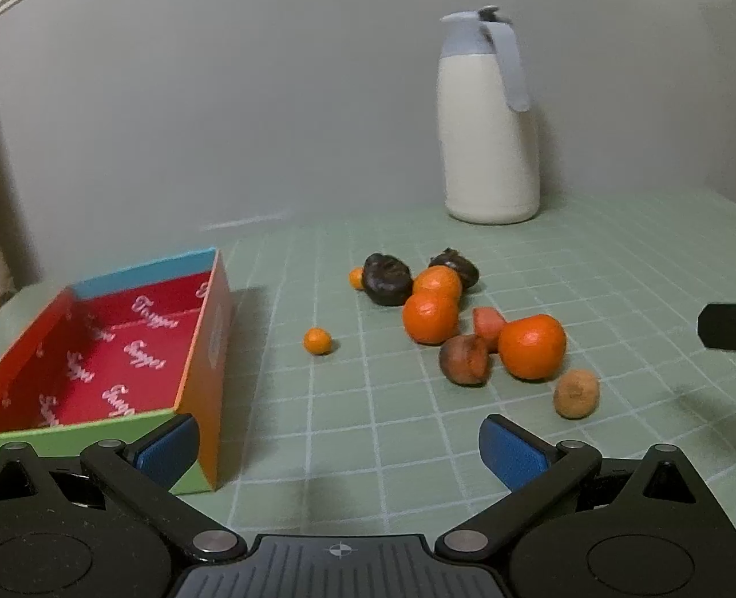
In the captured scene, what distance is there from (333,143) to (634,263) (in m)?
0.419

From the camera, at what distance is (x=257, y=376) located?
28.8 cm

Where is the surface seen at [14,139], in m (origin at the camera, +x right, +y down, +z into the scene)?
(-0.609, -0.288, 0.517)

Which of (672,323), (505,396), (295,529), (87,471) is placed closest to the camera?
(87,471)

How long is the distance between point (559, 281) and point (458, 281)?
11.1 centimetres

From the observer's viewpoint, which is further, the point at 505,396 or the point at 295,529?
the point at 505,396

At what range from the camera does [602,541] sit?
2.15 inches

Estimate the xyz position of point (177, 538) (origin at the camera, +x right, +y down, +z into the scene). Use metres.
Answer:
(-0.031, 0.040, 0.058)

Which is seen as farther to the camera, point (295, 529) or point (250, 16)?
point (250, 16)

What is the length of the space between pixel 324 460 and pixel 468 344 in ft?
0.343

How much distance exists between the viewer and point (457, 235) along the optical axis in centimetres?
48.9

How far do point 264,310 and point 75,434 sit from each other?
0.230m

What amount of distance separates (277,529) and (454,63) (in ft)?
1.602

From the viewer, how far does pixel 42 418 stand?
0.825 ft

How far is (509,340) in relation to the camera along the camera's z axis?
0.242 metres

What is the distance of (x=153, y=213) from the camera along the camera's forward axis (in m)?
0.600

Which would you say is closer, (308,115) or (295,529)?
(295,529)

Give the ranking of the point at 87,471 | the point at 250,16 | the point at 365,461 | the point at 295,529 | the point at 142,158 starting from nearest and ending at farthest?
the point at 87,471 → the point at 295,529 → the point at 365,461 → the point at 250,16 → the point at 142,158

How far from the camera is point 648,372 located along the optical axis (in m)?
0.233

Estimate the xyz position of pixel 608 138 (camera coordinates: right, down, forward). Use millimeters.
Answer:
(393, -262, 581)

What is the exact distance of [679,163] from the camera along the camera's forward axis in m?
0.596

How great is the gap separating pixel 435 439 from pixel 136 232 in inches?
23.36

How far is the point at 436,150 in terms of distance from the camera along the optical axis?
0.587m
